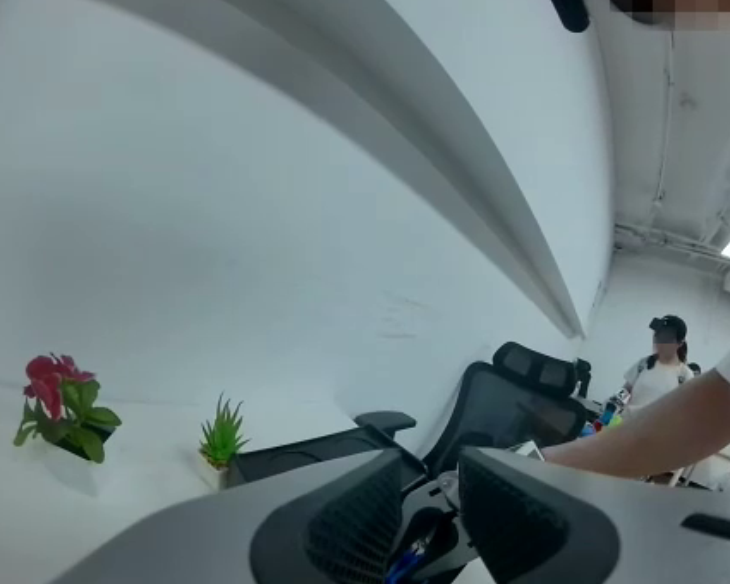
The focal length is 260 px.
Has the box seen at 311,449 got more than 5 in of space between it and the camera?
yep
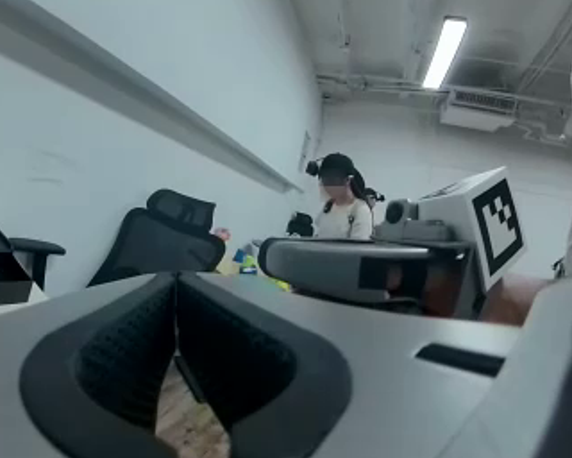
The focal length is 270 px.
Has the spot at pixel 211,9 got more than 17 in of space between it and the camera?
yep
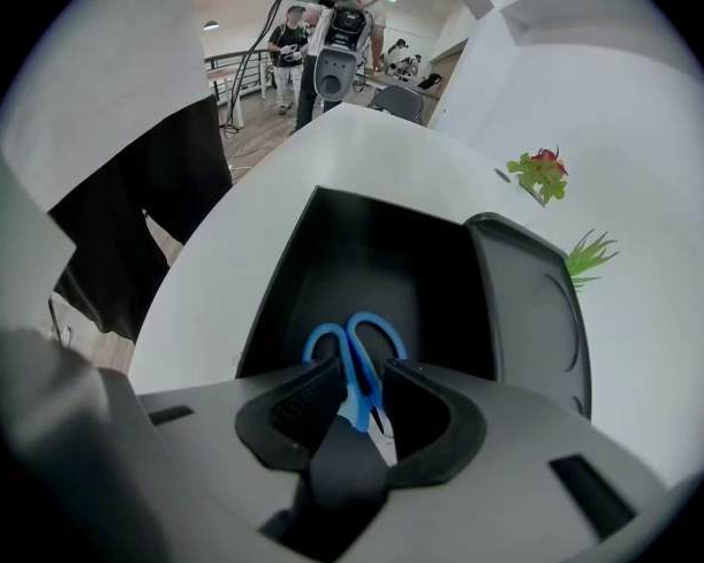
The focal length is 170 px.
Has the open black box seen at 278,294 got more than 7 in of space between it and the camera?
nope
